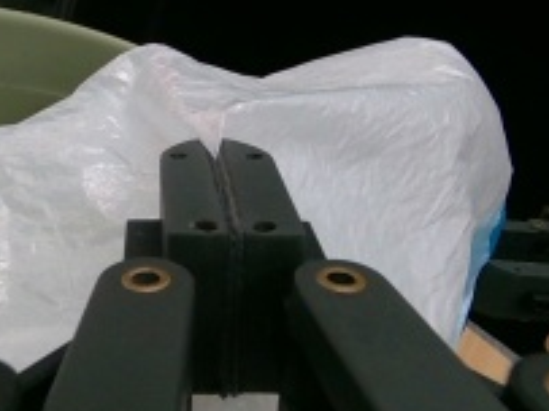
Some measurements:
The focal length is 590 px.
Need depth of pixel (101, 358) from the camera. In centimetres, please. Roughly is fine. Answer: Roughly 6 cm from the viewpoint.
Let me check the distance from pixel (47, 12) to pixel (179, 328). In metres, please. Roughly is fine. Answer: It's about 1.85 m.
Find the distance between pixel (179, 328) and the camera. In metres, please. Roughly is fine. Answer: It's 0.07 m away.
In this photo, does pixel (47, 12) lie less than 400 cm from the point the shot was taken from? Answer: yep
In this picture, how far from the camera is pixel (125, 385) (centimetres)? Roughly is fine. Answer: 6 cm.
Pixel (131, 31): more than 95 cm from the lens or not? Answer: yep
